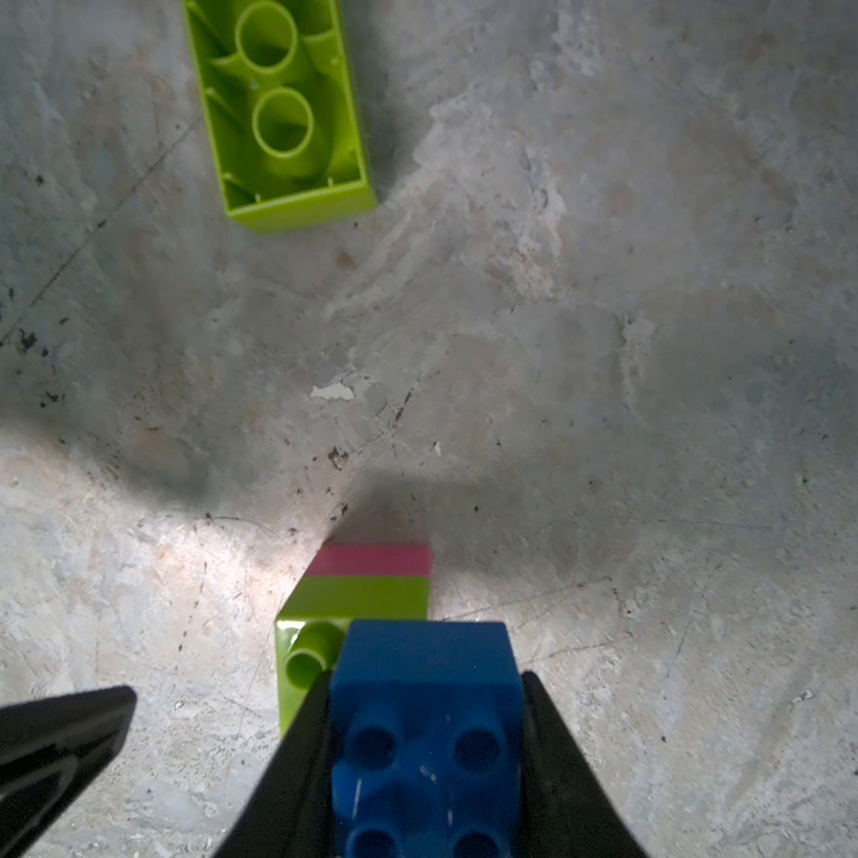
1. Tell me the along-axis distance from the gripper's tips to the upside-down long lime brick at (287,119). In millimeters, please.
Approximately 59 mm.
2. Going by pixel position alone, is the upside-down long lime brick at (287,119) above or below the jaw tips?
Above.
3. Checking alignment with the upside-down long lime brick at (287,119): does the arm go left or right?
Left.
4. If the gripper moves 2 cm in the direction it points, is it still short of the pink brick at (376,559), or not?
Yes.
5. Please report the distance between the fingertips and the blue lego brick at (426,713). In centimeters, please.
Approximately 2.1 cm.
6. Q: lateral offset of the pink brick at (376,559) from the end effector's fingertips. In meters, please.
Left by 0.011 m.
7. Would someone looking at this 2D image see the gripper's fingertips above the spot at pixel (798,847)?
Yes.
